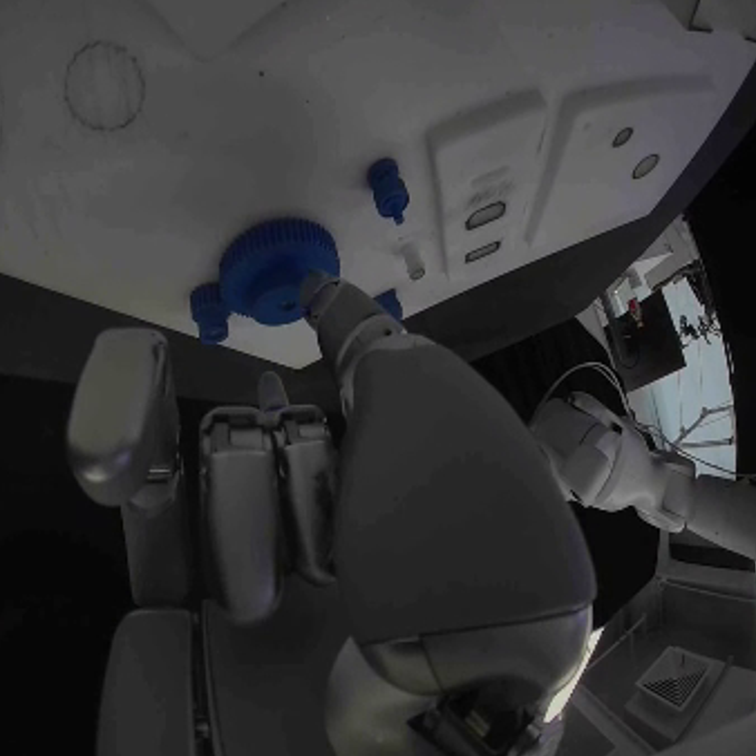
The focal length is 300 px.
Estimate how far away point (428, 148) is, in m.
0.10
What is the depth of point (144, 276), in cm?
11.4
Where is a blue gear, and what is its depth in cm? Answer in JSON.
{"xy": [262, 271], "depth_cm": 12.6}
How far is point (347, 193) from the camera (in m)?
0.12
